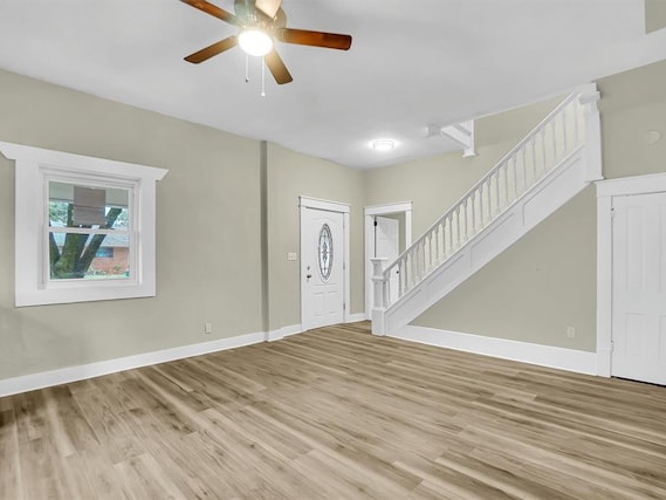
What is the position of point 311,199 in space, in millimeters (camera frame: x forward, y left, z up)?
(5859, 342, 849)

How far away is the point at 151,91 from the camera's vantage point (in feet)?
12.0

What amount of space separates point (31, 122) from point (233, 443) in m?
3.47

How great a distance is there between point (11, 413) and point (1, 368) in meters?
0.57

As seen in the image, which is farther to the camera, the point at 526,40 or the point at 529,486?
the point at 526,40

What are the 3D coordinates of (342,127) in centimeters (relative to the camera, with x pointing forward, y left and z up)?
(451, -13, 161)

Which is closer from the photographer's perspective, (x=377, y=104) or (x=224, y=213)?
(x=377, y=104)

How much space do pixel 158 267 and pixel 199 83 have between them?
210 cm

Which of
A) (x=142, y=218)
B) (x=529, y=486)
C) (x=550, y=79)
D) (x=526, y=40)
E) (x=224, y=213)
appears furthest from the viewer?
(x=224, y=213)

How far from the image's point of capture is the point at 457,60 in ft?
9.73

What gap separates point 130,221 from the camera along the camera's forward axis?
13.3ft

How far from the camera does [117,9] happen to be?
8.05 ft

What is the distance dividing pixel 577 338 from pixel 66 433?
4663mm

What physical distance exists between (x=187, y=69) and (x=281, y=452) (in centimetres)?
325

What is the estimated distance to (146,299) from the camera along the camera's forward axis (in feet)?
13.4

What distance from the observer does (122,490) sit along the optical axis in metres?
1.92

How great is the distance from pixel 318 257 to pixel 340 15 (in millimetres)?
4032

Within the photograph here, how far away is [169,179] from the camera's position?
14.0 ft

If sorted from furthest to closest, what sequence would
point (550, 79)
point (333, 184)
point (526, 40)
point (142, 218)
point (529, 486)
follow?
point (333, 184) > point (142, 218) > point (550, 79) > point (526, 40) > point (529, 486)

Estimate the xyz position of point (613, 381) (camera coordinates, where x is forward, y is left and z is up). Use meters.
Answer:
(3.27, -2.77, -1.29)

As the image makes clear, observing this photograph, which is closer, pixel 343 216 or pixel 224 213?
pixel 224 213

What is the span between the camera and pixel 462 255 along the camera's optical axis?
14.8 ft

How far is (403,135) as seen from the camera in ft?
15.7
